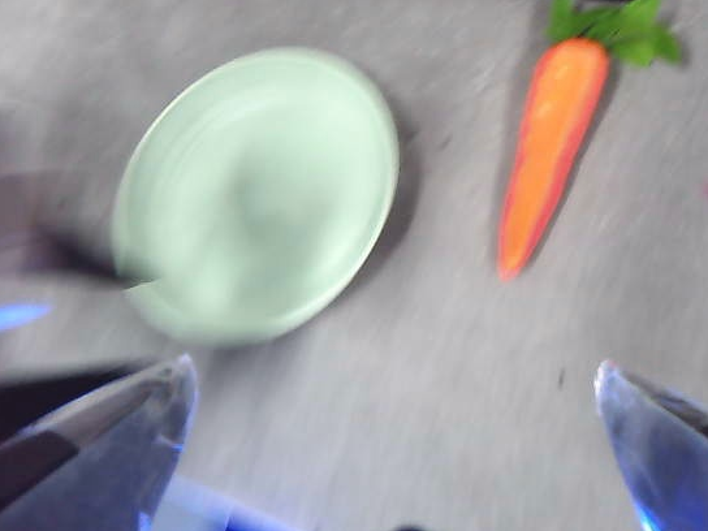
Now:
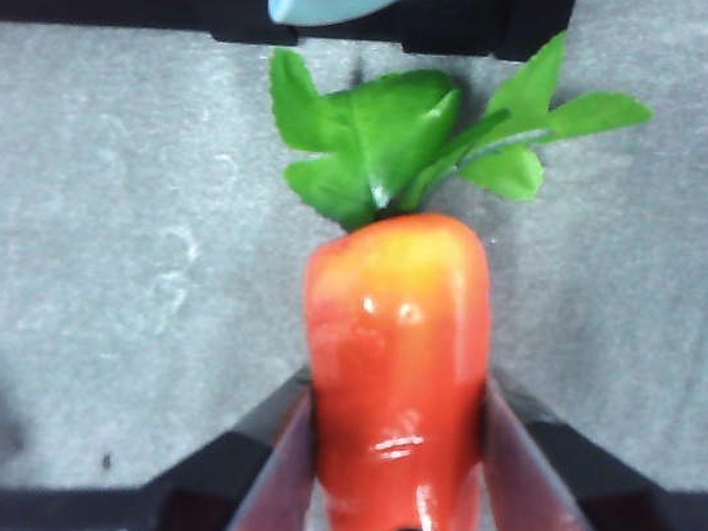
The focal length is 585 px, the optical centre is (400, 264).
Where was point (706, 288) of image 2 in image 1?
[701, 89]
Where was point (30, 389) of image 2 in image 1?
[420, 115]
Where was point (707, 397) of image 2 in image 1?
[694, 128]
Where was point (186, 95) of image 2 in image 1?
[494, 13]
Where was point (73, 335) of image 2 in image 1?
[439, 97]
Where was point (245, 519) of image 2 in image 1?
on the gripper
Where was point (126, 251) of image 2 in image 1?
[463, 69]
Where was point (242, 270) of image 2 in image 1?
[508, 77]
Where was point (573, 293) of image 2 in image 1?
[645, 89]
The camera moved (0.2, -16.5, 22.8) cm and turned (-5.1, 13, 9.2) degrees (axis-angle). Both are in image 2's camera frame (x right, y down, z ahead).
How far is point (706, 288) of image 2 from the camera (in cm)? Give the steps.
In image 1: (701, 89)
Lens distortion: small
With the camera's turn undone = (701, 89) rotated by (5.1, -13, -9.2) degrees = (522, 13)
Shift in y = 13 - 288 = -275 px
Pixels from centre = 13 - 264 = -251 px
Depth = (focal length * move down - pixels from centre * move ahead) / shift = (585 * (-16.5) - (-251) * 22.8) / (-275) = (-9652.5 - (-5722.8)) / (-275) = -3929.7 / (-275) = 14.3 cm
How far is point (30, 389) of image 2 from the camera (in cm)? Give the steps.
In image 1: (420, 115)
Lens distortion: small
With the camera's turn undone = (420, 115) rotated by (5.1, -13, -9.2) degrees = (255, 64)
Shift in y = 64 - 389 = -325 px
Pixels from centre = 64 - 264 = -200 px
Depth = (focal length * move down - pixels from centre * move ahead) / shift = (585 * (-16.5) - (-200) * 22.8) / (-325) = (-9652.5 - (-4560)) / (-325) = -5092.5 / (-325) = 15.7 cm
